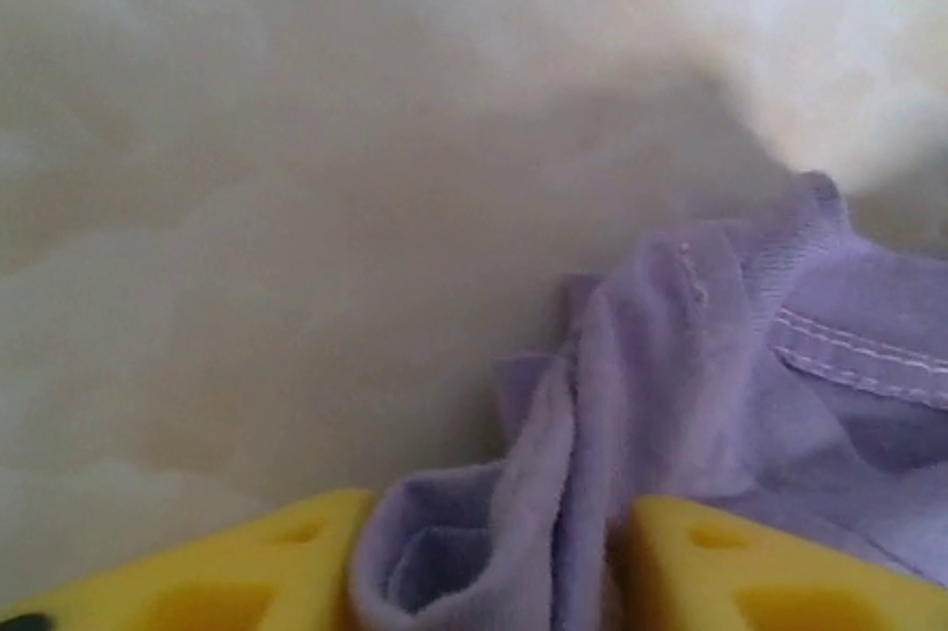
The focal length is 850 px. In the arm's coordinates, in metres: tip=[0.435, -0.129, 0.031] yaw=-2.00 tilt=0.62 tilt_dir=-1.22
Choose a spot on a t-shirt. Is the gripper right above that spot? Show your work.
T-shirt: at (899, 392)
Where the gripper would land: (504, 534)
Offset right in the image ≈ 0.059 m
Offset up in the image ≈ 0.010 m
Image right, in the arm's axes = (cos(yaw), sin(yaw)) = (cos(-2.00), sin(-2.00)) = (-0.416, -0.909)
Image up, in the arm's axes = (-sin(yaw), cos(yaw)) = (0.909, -0.416)
Move = offset right × image right + offset up × image up = 0.059 × (-0.416, -0.909) + 0.010 × (0.909, -0.416) = (-0.015, -0.058) m
Target = tip + move = (0.435, -0.129) + (-0.015, -0.058) = (0.420, -0.187) m
Length of the move = √((-0.015)² + (-0.058)²) = 0.060 m
Lined up (within 0.02 m)? 0.060 ≥ 0.02, so no
